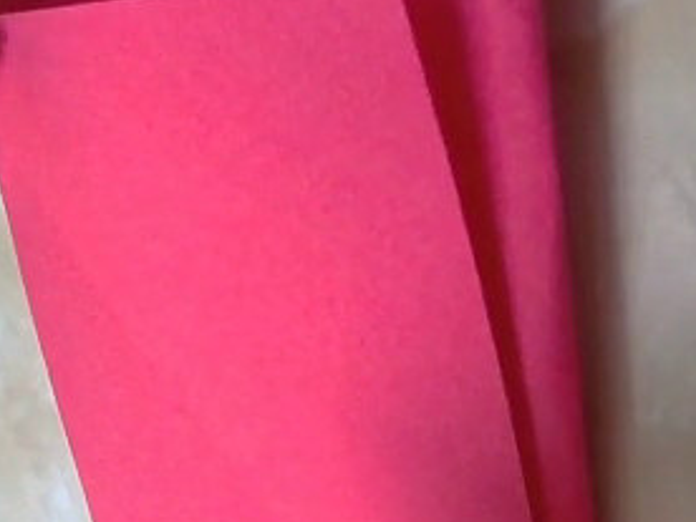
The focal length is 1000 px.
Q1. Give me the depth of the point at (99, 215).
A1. The point at (99, 215) sits about 11.0 cm away.

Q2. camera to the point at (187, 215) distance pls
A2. That's 9.5 cm.

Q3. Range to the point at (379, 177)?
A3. I'd say 7.2 cm.

